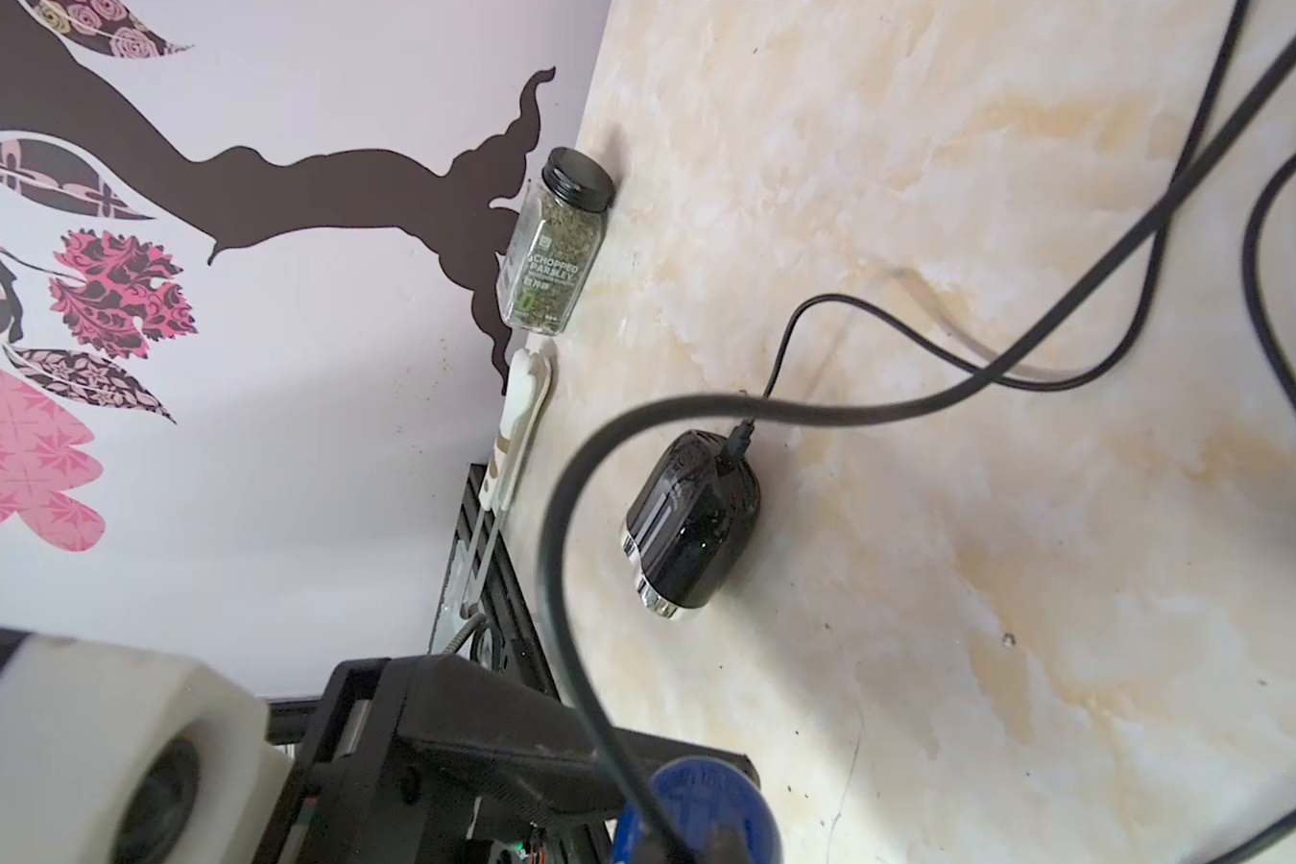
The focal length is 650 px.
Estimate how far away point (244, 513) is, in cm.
56.6
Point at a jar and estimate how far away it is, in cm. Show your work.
Location: (557, 237)
Opposite edges: (514, 228), (594, 255)
Size in the image = sqrt((594 - 514)^2 + (255 - 228)^2) = 84 px
True size ≈ 5.2 cm
Depth = focal length * true size / size in the image = 650 * 5.2 / 84 = 40.2 cm
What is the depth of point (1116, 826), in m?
0.149
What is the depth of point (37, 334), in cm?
44.5
